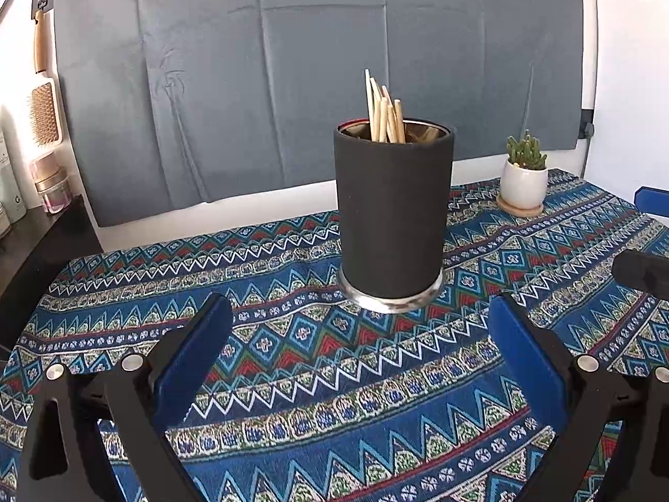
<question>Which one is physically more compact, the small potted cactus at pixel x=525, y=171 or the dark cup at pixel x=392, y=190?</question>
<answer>The small potted cactus</answer>
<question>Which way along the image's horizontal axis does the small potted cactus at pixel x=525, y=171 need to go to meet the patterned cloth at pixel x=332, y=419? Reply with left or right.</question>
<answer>Left</answer>
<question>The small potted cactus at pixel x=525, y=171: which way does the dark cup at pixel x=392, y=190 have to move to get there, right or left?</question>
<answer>Right</answer>
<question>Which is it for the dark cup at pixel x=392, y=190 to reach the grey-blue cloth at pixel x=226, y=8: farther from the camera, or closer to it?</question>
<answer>Farther</answer>
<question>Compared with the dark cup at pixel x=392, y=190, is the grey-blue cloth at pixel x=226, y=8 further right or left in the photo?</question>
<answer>Left</answer>
